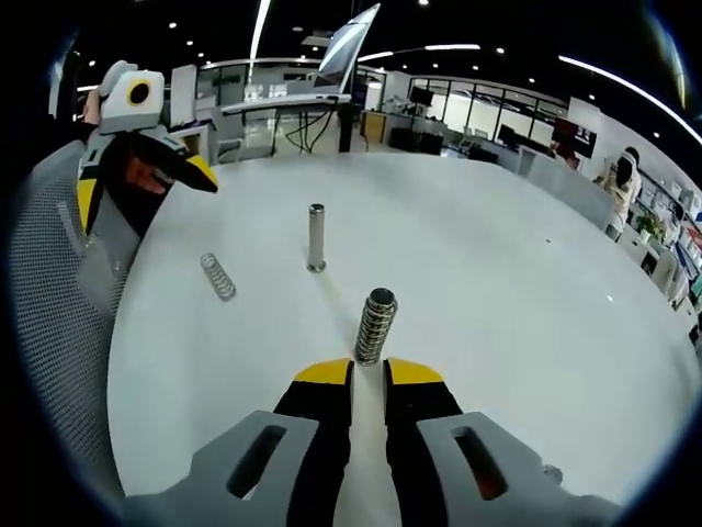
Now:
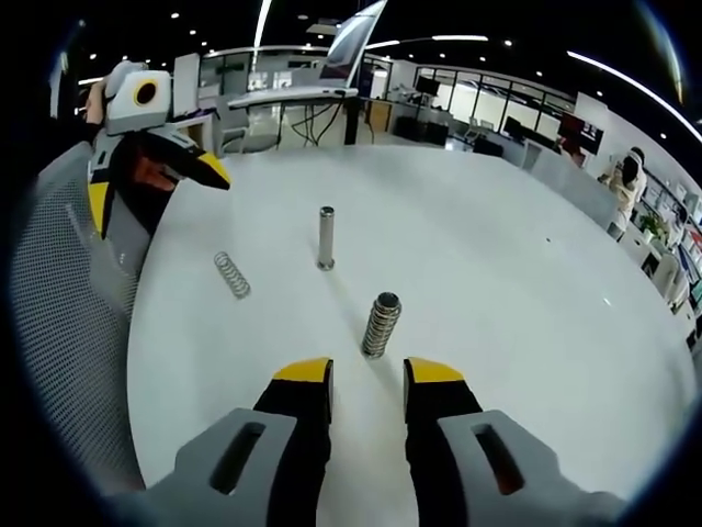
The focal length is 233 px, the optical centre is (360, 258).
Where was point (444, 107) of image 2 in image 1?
[438, 117]
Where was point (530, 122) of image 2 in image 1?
[523, 129]
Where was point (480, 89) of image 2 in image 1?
[474, 98]
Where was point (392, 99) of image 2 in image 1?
[386, 111]
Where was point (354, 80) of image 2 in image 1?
[347, 87]
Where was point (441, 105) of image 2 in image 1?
[435, 116]
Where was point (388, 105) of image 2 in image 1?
[383, 117]
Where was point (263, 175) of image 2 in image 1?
[256, 181]
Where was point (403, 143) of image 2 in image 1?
[397, 152]
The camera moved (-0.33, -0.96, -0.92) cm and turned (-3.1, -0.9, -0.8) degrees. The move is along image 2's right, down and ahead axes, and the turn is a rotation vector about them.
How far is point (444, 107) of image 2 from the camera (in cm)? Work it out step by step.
Same point in image 1: (438, 117)
Lens distortion: too large to triangulate
Depth: about 446.6 cm
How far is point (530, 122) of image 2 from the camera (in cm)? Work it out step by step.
Same point in image 1: (523, 129)
Lens distortion: too large to triangulate
Depth: about 333.8 cm
